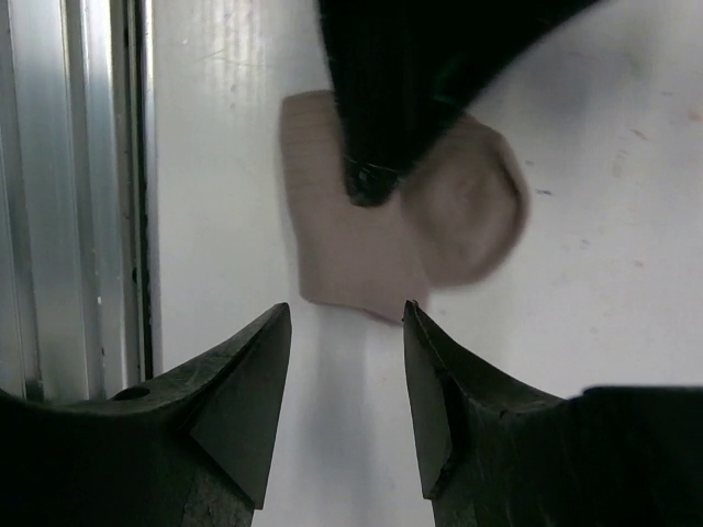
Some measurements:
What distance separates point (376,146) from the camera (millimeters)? 156
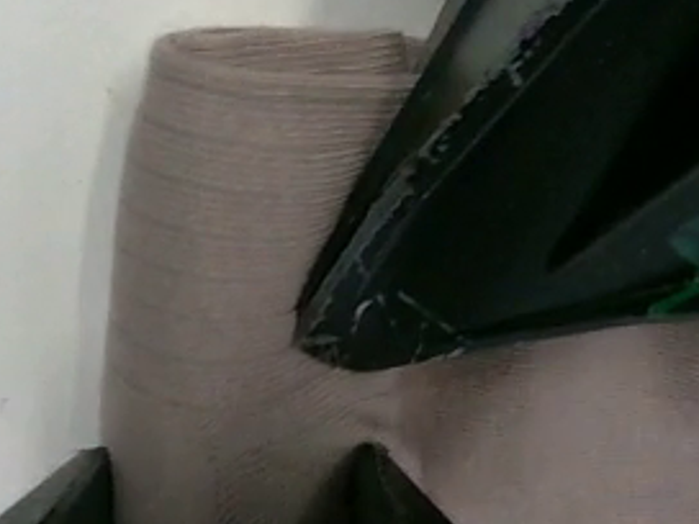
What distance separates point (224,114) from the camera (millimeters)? 128
